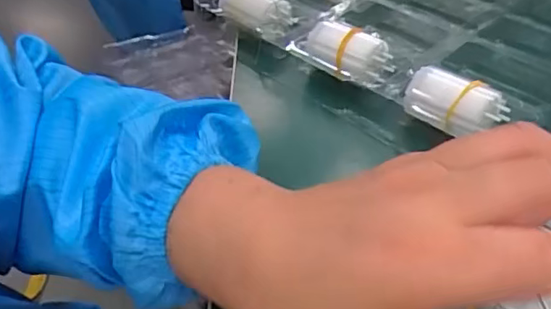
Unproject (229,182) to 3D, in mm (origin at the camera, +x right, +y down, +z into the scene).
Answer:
(-20, 13, 247)

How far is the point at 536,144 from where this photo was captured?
0.607 feet

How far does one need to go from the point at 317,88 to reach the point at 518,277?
285 millimetres

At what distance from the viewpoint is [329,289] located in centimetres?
18.5

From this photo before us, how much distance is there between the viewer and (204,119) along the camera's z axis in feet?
0.965

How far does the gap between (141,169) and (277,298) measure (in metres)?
0.092

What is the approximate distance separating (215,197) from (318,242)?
6.7 cm

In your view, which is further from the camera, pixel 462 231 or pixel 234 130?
pixel 234 130

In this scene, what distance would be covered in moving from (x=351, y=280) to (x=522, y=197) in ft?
0.204

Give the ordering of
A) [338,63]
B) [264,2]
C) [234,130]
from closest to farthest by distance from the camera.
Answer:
[234,130] → [338,63] → [264,2]

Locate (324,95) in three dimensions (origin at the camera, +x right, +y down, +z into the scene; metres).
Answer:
(0.037, -0.046, 0.419)

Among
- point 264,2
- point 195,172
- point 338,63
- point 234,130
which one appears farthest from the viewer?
point 264,2

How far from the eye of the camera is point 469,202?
0.586 feet

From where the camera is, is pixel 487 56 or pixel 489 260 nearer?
pixel 489 260

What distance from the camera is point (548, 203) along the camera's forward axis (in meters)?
0.175

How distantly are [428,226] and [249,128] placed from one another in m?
0.159

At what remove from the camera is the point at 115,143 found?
25.5 centimetres

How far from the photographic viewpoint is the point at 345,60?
0.406 metres

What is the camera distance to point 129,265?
9.92 inches

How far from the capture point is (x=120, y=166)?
0.830 ft

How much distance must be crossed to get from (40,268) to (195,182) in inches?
5.73

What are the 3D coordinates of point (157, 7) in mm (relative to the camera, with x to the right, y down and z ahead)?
(-291, -363, 1361)
